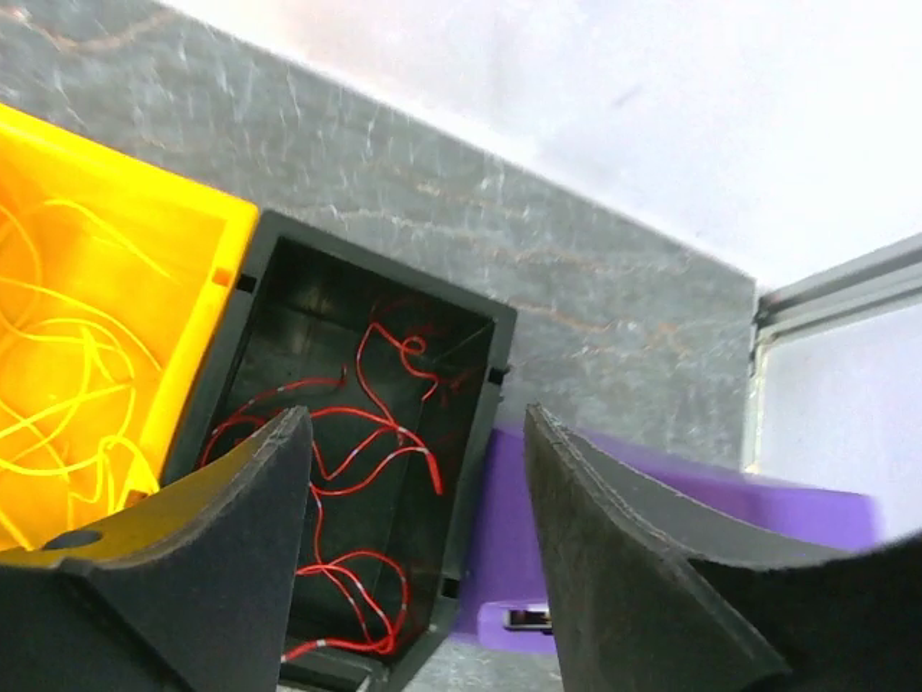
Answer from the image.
**Question:** Fingertips to the black bin at (316, 284): how far, in inches? Leave out the unit.
**Answer:** 6.1

**Question:** The yellow bin at (28, 274) — how far ahead of the fingertips along the approach axis, in inches? Leave out the unit.
**Answer:** 5.1

**Question:** Give me the side offset to the yellow bin at (28, 274), measured from the fingertips. In inches, please. Leave out the unit. Count right as positive.
**Answer:** -7.2

